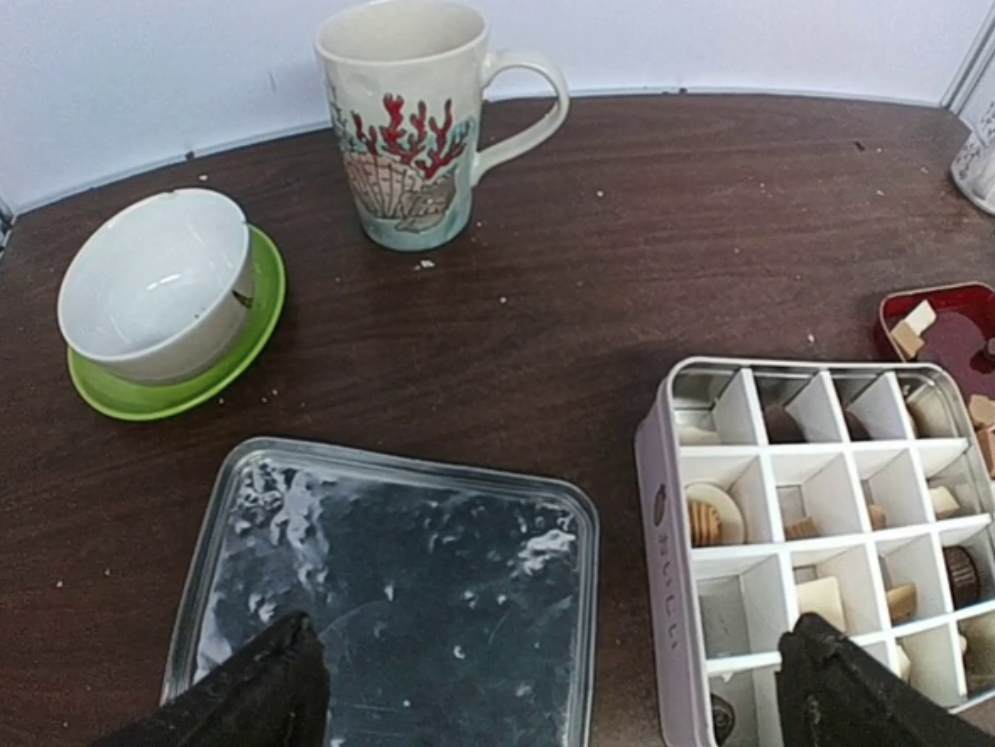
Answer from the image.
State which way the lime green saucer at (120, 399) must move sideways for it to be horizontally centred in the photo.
right
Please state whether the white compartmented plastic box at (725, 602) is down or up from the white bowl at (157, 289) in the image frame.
down
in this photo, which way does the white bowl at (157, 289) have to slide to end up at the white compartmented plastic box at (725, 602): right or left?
right
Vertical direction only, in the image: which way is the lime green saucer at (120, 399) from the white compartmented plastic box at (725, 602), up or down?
up
